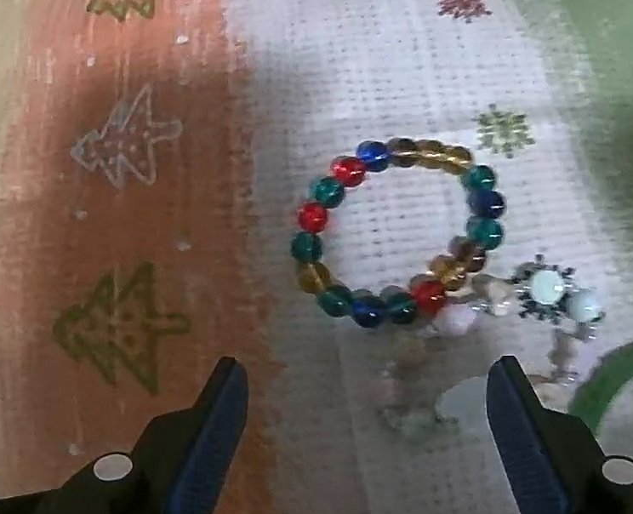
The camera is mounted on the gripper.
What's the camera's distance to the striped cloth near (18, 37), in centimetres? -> 18.6 cm
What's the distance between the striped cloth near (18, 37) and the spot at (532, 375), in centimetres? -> 23.8 cm
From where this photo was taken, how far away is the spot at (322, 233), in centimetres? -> 15.8 cm
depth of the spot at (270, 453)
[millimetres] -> 138 mm
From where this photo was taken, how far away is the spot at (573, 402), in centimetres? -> 14.1 cm
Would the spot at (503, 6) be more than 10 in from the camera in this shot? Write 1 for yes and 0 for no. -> 0
